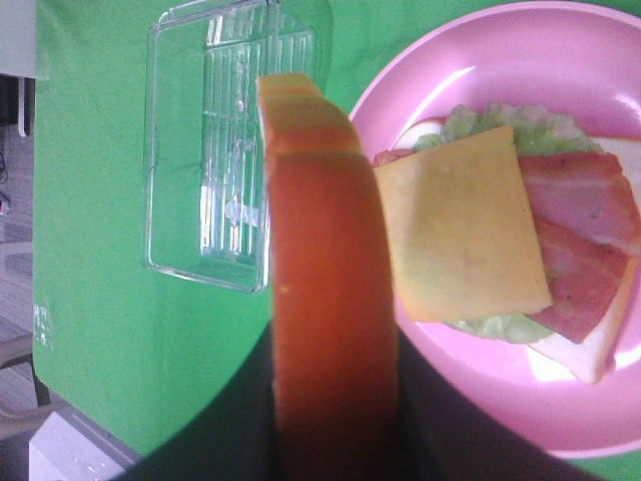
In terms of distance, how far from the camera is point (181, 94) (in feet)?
1.43

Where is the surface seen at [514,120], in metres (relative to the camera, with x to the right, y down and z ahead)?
(0.092, -0.048, 0.238)

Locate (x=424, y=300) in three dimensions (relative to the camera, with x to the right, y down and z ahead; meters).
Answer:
(0.055, 0.041, 0.261)

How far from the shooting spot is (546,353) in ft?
0.77

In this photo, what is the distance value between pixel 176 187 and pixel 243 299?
122 millimetres

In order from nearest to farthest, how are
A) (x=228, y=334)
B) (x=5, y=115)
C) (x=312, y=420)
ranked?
(x=312, y=420), (x=228, y=334), (x=5, y=115)

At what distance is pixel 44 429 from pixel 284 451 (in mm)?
1514

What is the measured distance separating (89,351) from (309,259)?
570 millimetres

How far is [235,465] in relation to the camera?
2.47 inches

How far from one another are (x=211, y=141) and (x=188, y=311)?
0.495ft

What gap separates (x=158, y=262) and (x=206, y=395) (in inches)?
4.90

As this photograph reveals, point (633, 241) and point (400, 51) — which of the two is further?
point (400, 51)

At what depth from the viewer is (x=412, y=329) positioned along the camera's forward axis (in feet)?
0.96

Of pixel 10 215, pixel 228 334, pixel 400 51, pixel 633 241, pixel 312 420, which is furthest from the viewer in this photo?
pixel 10 215

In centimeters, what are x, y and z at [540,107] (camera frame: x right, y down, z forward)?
(10.2, -5.3, 23.4)

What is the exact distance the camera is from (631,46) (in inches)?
8.36

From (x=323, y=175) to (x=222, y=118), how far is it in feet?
1.14

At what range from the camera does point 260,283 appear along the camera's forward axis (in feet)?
1.07

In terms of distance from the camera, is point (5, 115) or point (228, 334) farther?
point (5, 115)

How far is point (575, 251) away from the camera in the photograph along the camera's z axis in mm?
214

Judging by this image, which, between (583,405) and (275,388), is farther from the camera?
(583,405)

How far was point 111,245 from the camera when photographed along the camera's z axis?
525 millimetres

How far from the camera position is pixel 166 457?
0.216ft
